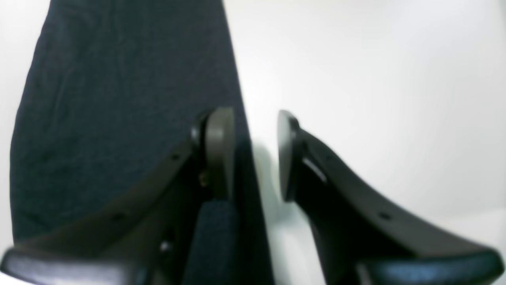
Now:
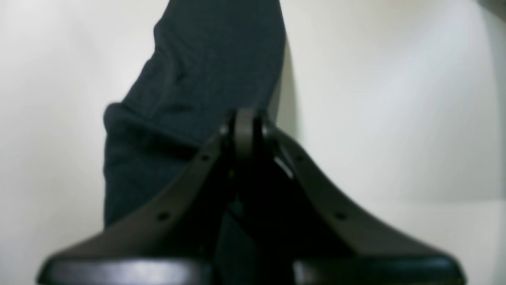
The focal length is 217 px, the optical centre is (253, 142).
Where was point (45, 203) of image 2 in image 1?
out of view
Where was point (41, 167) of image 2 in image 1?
out of view
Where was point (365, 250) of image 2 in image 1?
on the gripper
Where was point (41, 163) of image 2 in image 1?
out of view
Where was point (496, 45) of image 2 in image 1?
out of view
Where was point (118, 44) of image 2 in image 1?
[19, 41]
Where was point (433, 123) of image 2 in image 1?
[415, 106]
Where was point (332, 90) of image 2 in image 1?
[284, 73]
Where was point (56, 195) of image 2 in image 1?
out of view
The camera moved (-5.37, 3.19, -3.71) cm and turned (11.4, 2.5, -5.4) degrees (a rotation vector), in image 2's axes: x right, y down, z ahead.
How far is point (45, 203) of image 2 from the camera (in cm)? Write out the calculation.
Same point in image 1: out of view, so can't triangulate
Estimated depth ≈ 14.6 cm
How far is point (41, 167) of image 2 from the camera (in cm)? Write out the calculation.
Same point in image 1: out of view, so can't triangulate
Estimated depth ≈ 15.6 cm
